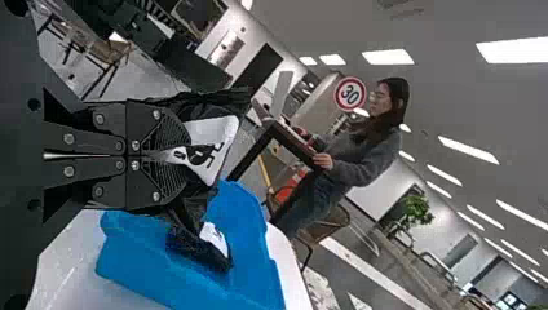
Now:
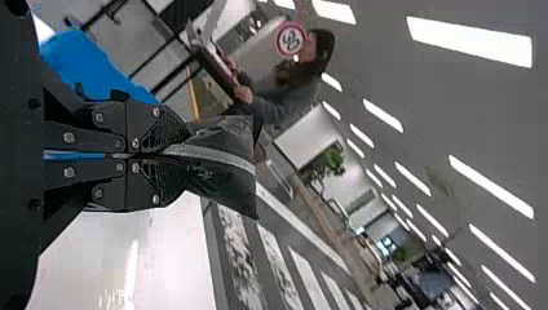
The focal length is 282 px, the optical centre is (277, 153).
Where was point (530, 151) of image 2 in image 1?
out of view
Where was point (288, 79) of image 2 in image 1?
[364, 135]
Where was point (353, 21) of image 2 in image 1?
[411, 61]
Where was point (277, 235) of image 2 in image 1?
[374, 306]
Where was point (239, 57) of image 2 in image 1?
[299, 120]
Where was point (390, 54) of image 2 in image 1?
[462, 85]
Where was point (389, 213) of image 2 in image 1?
[503, 262]
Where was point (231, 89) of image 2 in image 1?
[309, 158]
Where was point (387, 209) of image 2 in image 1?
[497, 257]
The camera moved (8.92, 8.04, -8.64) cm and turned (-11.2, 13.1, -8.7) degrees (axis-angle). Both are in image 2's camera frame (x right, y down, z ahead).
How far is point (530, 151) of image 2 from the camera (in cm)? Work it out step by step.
Match in image 1: out of view, so can't triangulate
Estimated depth ≈ 268.7 cm
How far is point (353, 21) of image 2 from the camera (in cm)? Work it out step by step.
Match in image 1: (411, 61)
Lens distortion: small
With the camera's turn undone = (411, 61) rotated by (11.2, -13.1, 8.7) degrees = (362, 23)
Disparity in x = 362 - 353 = 9 px, too small to triangulate
Estimated depth ≈ 370.7 cm
